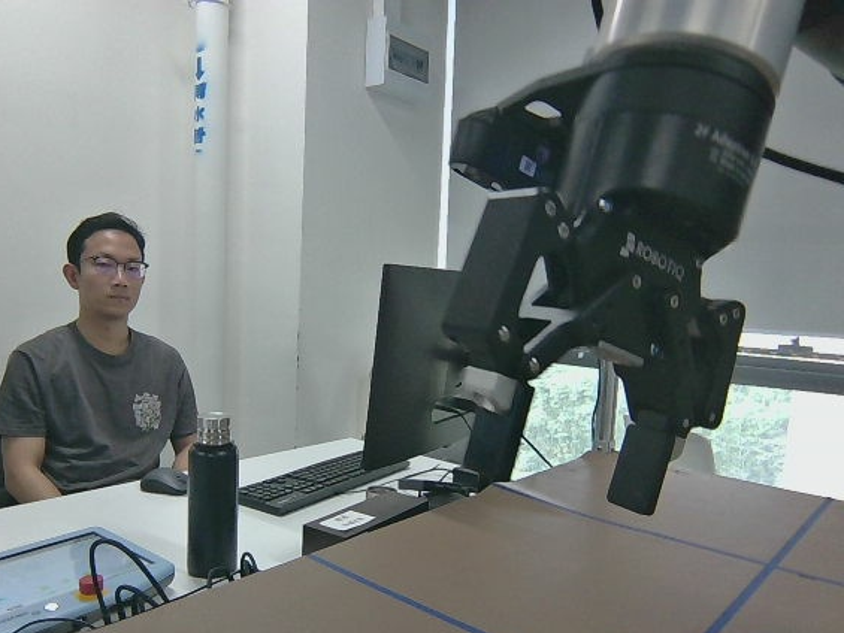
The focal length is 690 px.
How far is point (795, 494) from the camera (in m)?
1.121
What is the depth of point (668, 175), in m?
0.240
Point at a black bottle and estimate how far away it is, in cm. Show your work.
Pixel: (214, 466)
Edges: (211, 577), (214, 413)
Apparent size = √((214 - 211)² + (577 - 413)²) = 164 px
True size ≈ 22.6 cm
Depth = focal length · true size / apparent size = 690 · 22.6 / 164 = 95.1 cm
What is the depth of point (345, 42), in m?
2.548
